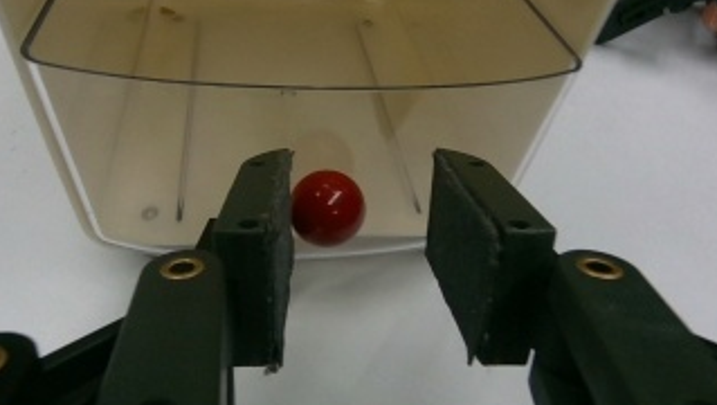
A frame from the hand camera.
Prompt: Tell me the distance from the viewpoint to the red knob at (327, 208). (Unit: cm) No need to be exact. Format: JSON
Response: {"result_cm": 11}

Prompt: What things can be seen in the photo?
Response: A shiny red ball, a cream-colored plastic container with a clear front, dark gripper jaws and a white surface are in view.

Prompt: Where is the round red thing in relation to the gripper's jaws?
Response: It is between the two jaws, next to the left one.

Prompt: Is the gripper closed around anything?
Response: No, its jaws are open and not gripping anything, though the red ball looks very close to or against the left jaw.

